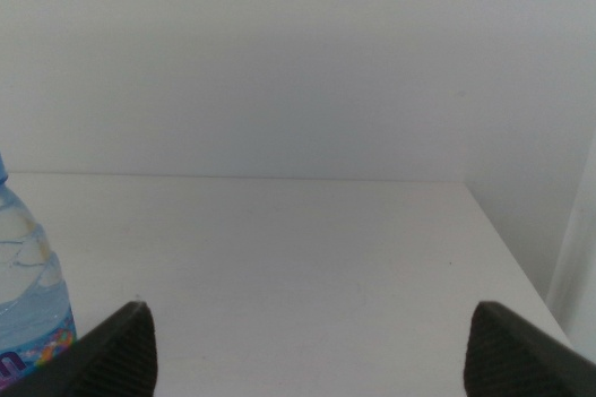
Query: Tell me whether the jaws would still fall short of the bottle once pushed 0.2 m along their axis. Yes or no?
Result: No
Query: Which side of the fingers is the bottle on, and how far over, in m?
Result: left 0.155
